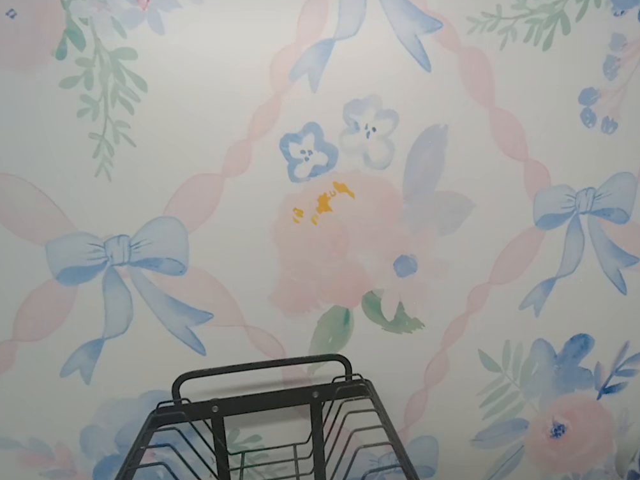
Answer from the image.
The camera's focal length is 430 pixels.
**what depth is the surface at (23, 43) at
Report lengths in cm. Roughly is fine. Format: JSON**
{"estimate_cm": 45}

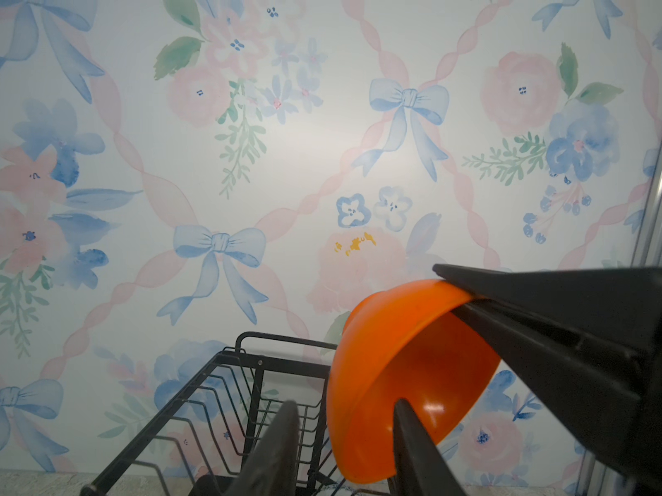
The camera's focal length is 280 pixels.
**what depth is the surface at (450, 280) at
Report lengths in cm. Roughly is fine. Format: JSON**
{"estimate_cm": 12}

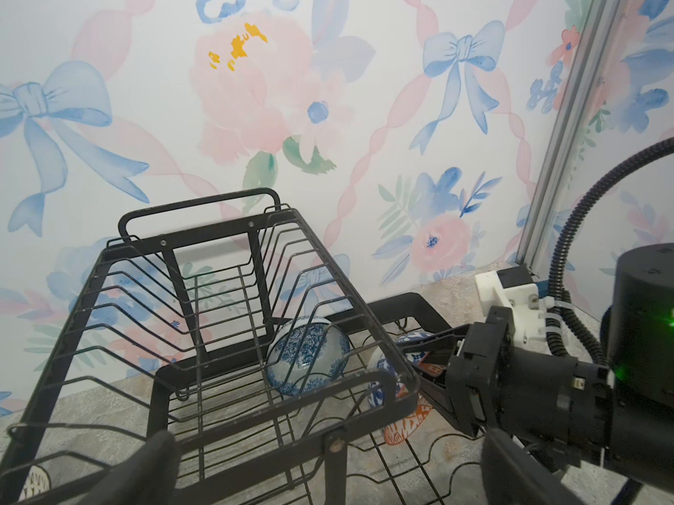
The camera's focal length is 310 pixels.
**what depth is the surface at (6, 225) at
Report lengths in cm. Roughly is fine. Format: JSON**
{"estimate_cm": 37}

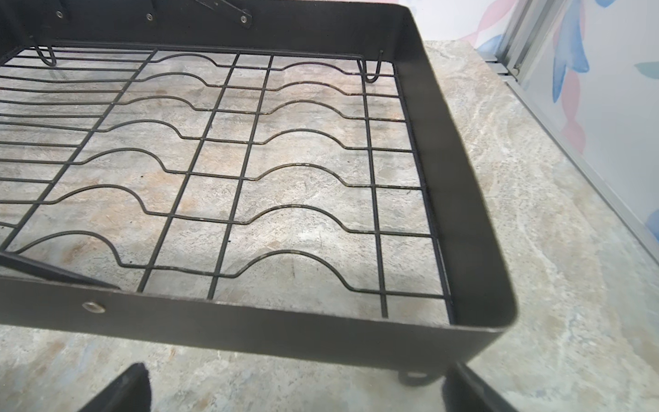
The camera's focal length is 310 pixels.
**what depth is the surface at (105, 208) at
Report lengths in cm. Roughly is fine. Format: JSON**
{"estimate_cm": 20}

